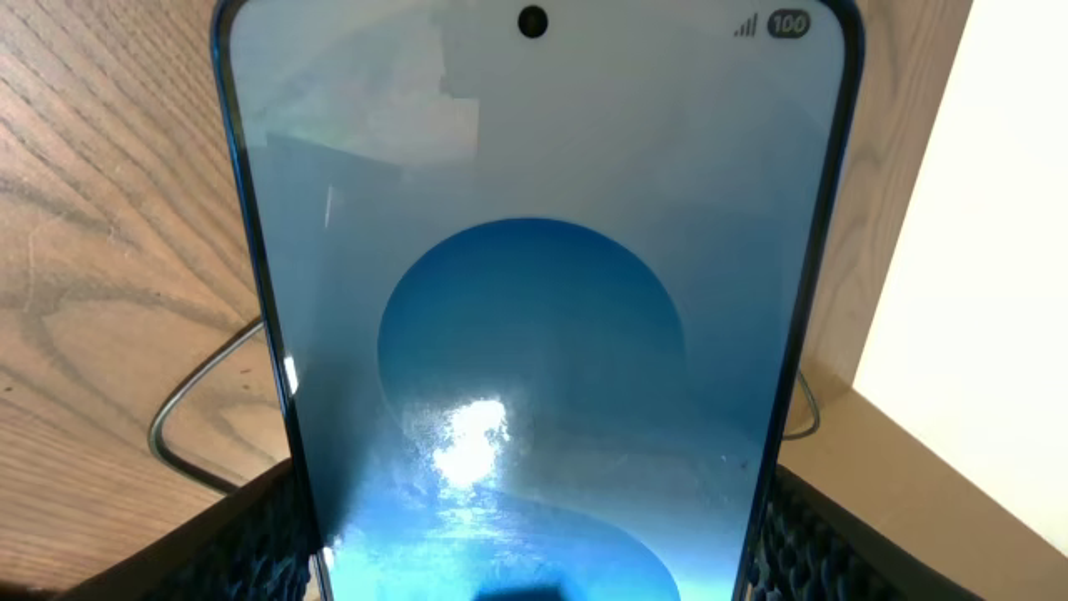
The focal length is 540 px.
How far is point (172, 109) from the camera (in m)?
0.20
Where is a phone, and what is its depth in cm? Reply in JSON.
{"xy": [536, 172], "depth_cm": 6.9}
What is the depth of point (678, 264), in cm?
7.3
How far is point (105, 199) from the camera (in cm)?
20.7
